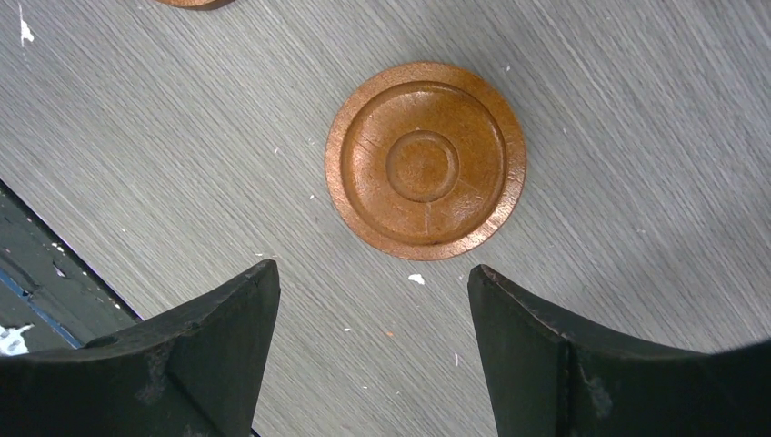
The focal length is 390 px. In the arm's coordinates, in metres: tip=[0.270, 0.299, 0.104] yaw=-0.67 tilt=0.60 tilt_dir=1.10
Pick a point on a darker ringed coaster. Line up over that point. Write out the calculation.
Darker ringed coaster: pixel (425, 159)
Going straight down, the gripper lands at: (394, 214)
Offset right in the image ≈ 0.018 m
Offset up in the image ≈ 0.031 m
Image right, in the arm's axes = (cos(yaw), sin(yaw)) = (cos(-0.67), sin(-0.67)) = (0.784, -0.621)
Image up, in the arm's axes = (-sin(yaw), cos(yaw)) = (0.621, 0.784)
Move = offset right × image right + offset up × image up = 0.018 × (0.784, -0.621) + 0.031 × (0.621, 0.784) = (0.033, 0.013) m
Target = tip + move = (0.270, 0.299) + (0.033, 0.013) = (0.303, 0.312) m
Distance to move = √(0.033² + 0.013²) = 0.035 m
Already lined up (within 0.02 m)? 0.035 ≥ 0.02, so no
